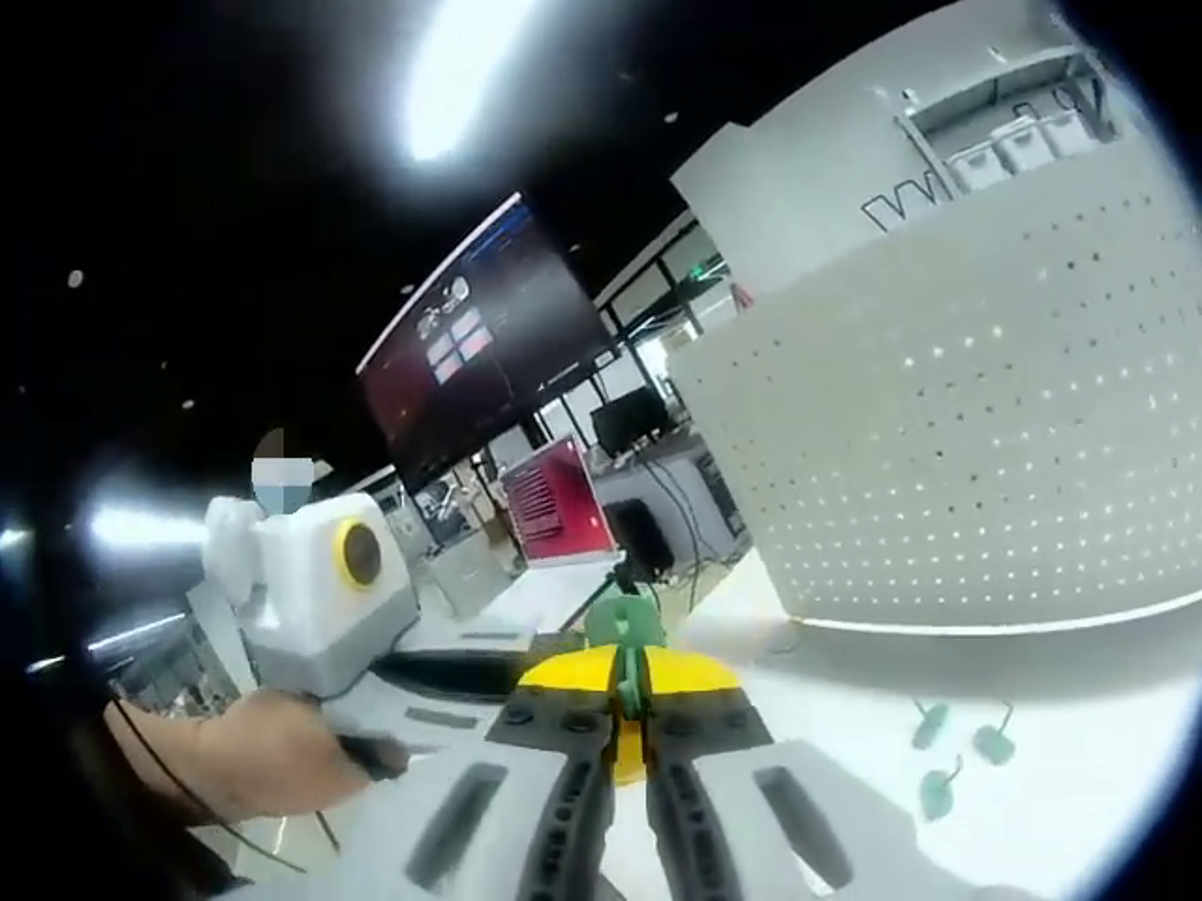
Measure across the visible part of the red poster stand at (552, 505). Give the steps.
True size ~ 23.1 cm
Opposite edges: (532, 454), (573, 557)
Size in pixels = sqrt((573 - 532)**2 + (557 - 454)**2) = 111 px
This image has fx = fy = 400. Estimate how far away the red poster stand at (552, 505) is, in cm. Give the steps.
Distance from the camera = focal length * true size / size in pixels = 400 * 23.1 / 111 = 83.2 cm
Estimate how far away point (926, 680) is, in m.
0.250
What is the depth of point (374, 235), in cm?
178.0
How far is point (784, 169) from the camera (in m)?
2.026
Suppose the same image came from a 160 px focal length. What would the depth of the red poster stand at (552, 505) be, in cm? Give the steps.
Distance from the camera = focal length * true size / size in pixels = 160 * 23.1 / 111 = 33.3 cm
